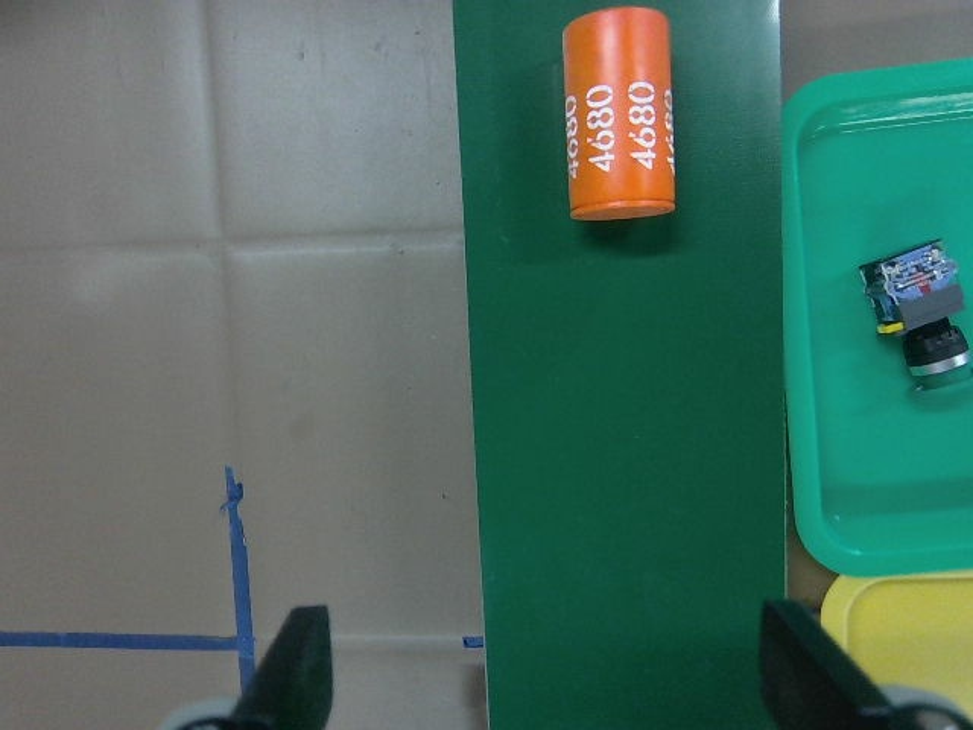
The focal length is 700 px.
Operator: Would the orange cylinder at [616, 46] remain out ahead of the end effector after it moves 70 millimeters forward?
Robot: yes
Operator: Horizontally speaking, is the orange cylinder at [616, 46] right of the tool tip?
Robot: yes
